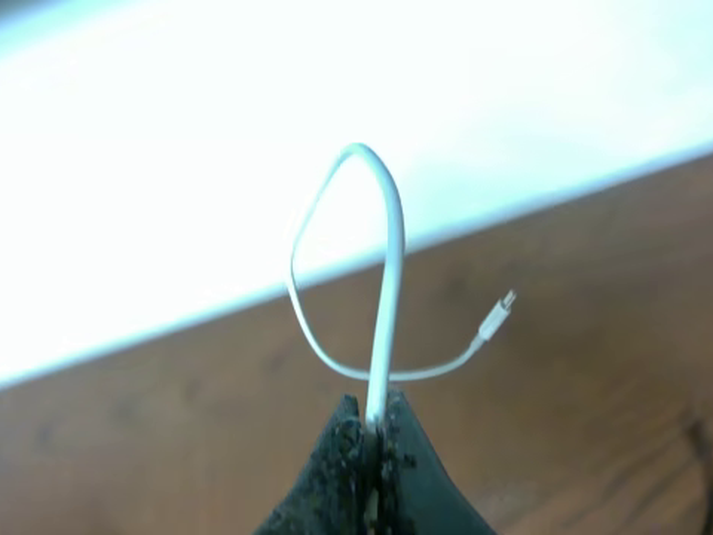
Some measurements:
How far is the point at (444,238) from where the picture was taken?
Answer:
0.586 metres
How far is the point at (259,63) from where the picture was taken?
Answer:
0.396 metres
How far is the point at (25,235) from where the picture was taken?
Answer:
0.481 metres
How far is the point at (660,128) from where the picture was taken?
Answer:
0.534 metres
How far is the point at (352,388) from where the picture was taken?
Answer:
0.505 metres
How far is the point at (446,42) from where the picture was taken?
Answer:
0.412 metres
